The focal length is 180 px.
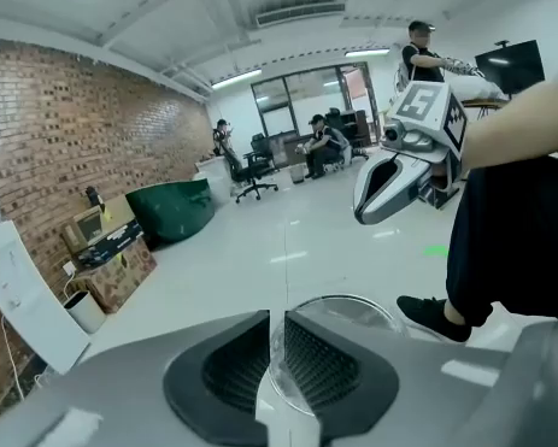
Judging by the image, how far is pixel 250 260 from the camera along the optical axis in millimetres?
1160

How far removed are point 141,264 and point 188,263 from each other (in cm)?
42.3

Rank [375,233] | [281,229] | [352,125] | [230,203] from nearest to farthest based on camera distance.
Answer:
[375,233] → [281,229] → [230,203] → [352,125]

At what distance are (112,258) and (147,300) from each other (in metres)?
0.42

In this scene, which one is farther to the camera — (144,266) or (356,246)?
(144,266)

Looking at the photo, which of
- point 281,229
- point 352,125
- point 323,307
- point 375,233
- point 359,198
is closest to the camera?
point 359,198

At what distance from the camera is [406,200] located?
0.628ft

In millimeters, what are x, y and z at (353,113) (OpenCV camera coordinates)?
(1731, -2531, 3680)

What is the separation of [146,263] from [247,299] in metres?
1.09

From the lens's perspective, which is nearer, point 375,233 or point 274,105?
point 375,233

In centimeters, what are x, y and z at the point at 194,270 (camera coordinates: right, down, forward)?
(-60.3, 33.8, 120.6)

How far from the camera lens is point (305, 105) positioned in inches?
173.89

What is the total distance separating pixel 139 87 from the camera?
187.3 centimetres

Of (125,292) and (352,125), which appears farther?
(352,125)

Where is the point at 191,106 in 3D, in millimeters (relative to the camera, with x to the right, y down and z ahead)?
(-1962, -2647, 3438)

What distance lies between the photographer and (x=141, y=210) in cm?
147.1

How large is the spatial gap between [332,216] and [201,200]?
59.82 inches

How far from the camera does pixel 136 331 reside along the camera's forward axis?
2.430 feet

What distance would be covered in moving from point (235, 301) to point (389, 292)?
0.70 m

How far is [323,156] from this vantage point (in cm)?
284.0

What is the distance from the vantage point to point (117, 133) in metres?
1.53

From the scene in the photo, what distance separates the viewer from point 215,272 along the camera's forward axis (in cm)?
112.2

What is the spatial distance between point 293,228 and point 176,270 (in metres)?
0.98
